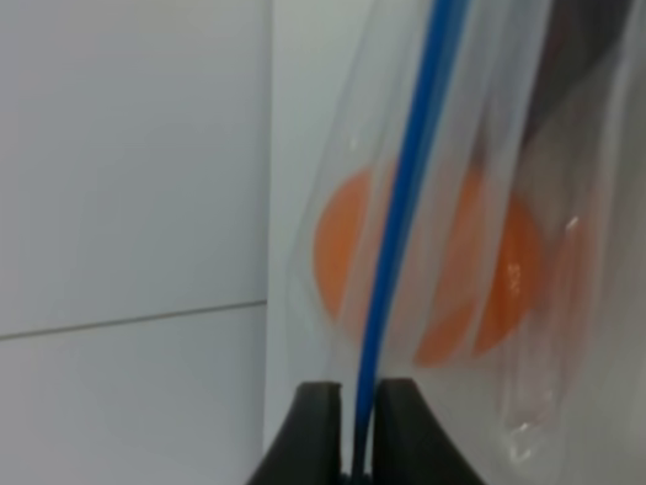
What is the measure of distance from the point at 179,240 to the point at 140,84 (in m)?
0.100

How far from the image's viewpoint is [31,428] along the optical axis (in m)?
0.451

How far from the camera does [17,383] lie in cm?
47.2

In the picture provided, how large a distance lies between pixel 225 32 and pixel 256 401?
0.222 m

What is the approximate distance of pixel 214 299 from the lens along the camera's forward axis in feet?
1.642

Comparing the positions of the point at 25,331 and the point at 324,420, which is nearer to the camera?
the point at 324,420

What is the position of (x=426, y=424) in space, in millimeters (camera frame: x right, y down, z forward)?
(14, 25, 103)

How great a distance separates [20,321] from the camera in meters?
0.485

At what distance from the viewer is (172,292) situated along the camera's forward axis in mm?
494

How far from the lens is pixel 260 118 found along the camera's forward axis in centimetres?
46.6

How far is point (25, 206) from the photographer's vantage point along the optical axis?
462mm

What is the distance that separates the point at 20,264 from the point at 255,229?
146mm

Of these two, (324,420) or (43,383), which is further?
(43,383)

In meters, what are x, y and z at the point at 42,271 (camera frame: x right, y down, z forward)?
(-0.176, 0.018, 0.476)

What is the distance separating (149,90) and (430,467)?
0.395 metres

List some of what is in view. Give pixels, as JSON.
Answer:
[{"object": "strip", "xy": [414, 176]}, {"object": "orange", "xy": [487, 280]}]

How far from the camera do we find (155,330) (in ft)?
1.621
